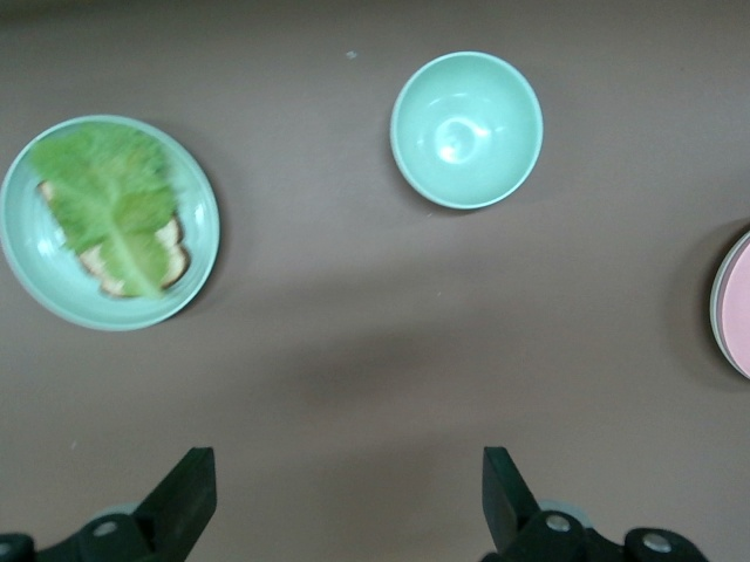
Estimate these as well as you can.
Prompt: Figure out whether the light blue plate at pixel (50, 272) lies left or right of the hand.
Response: left

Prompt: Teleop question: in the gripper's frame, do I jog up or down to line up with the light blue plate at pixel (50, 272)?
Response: up

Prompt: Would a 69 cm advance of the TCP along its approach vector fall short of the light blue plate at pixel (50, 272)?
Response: nope

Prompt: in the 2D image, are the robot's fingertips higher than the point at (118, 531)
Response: yep

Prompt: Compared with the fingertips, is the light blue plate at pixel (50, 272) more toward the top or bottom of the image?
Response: top

